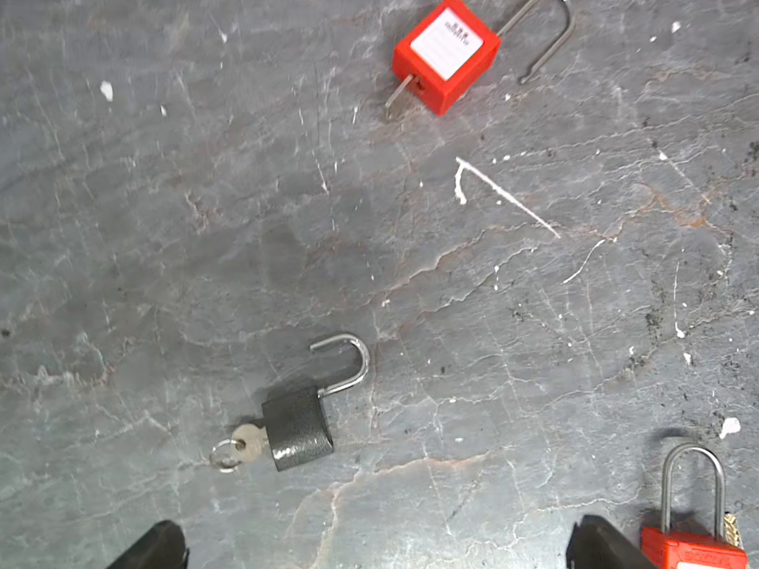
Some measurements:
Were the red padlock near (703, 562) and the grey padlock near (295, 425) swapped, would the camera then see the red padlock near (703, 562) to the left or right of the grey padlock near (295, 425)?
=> left
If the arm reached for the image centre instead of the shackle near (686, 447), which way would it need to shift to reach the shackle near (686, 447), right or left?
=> right
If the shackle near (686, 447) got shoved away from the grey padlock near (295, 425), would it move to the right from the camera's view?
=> yes
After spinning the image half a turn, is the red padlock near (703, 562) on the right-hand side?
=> no
